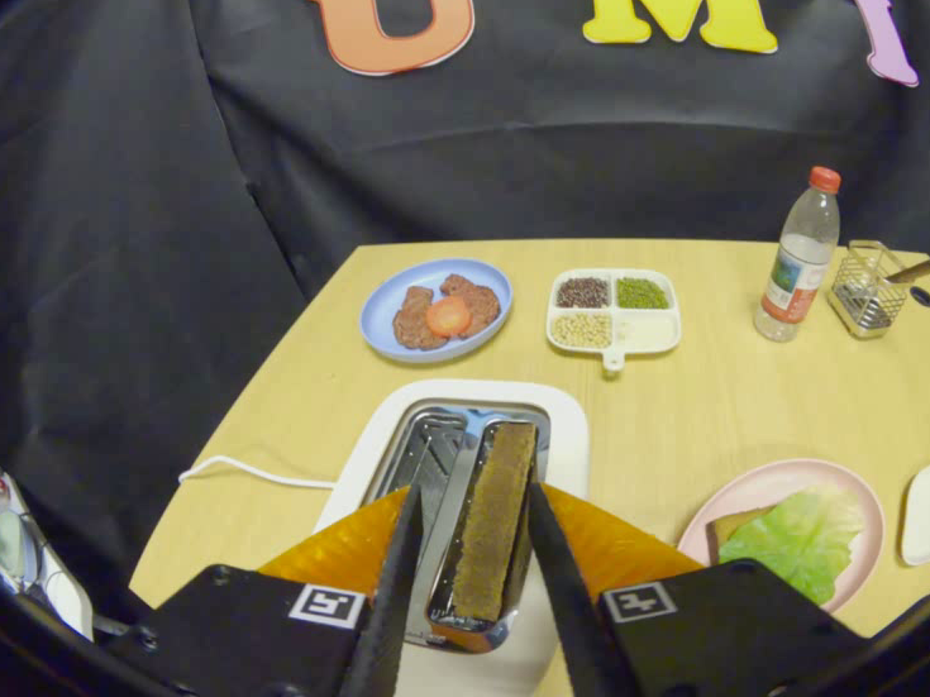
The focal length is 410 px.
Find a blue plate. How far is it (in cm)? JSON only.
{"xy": [430, 272], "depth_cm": 60.6}
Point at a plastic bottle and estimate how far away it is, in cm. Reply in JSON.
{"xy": [807, 243], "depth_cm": 31.6}
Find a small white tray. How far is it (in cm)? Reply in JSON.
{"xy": [644, 329], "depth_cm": 45.4}
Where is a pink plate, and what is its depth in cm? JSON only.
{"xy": [773, 481], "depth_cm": 25.5}
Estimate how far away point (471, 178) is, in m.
0.72
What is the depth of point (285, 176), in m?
0.73
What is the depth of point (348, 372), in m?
0.49
